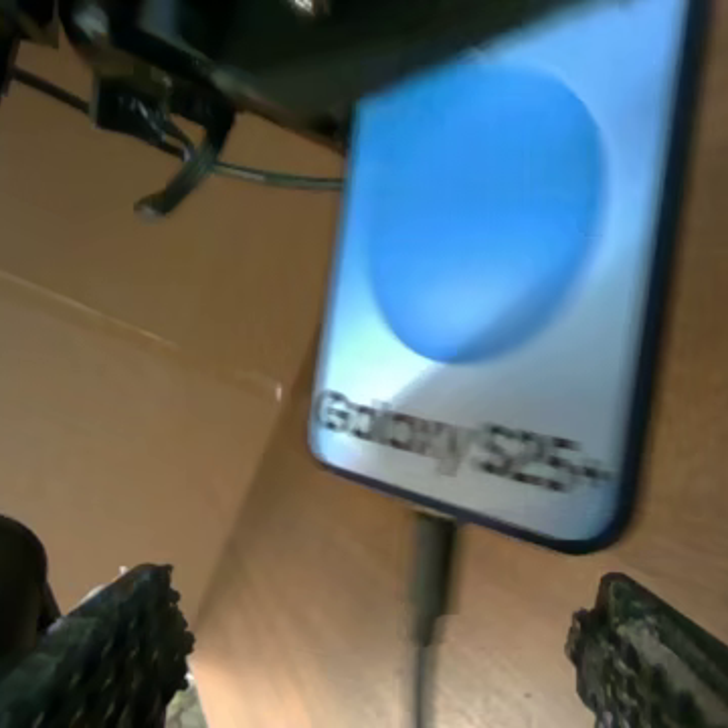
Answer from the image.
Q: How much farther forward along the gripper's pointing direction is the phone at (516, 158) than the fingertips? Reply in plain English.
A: The phone at (516, 158) is 5.7 cm ahead.
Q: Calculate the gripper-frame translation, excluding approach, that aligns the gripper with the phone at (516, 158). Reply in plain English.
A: The move is 2.4 cm to the right and 5.5 cm up.
